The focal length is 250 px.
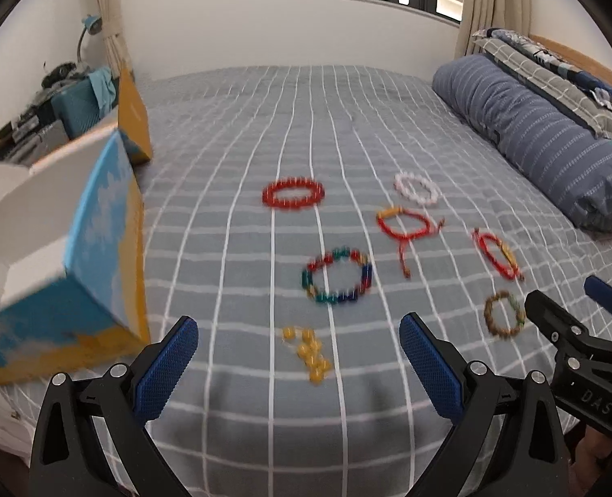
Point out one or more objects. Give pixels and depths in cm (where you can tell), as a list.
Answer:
- open blue-and-yellow cardboard box (98, 244): 13.4 cm
- red bead bracelet (293, 194)
- multicoloured glass bead bracelet (336, 276)
- white bead bracelet (417, 187)
- collapsed yellow bead bracelet (308, 353)

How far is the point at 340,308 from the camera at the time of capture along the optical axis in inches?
8.23

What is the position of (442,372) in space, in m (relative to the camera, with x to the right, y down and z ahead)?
(0.047, 0.042, 0.068)

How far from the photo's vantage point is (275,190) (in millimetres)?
318

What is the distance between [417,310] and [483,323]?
0.081 m

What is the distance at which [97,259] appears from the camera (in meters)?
0.127

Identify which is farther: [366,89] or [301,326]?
[366,89]

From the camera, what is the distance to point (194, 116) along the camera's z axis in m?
0.604

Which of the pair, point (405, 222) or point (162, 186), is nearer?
point (405, 222)

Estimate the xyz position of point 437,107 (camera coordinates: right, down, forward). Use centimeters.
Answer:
(51.3, -54.5, 75.2)

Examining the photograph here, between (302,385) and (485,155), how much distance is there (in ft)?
2.243

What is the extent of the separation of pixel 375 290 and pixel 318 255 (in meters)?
0.065

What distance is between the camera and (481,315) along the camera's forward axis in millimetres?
201

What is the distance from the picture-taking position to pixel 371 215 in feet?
0.940

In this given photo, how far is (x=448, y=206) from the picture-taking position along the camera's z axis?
0.314m

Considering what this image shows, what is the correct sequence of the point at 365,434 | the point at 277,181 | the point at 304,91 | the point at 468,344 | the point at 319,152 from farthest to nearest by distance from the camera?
1. the point at 304,91
2. the point at 319,152
3. the point at 277,181
4. the point at 468,344
5. the point at 365,434

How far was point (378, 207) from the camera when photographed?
29.9 centimetres

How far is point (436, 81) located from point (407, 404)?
1150 millimetres
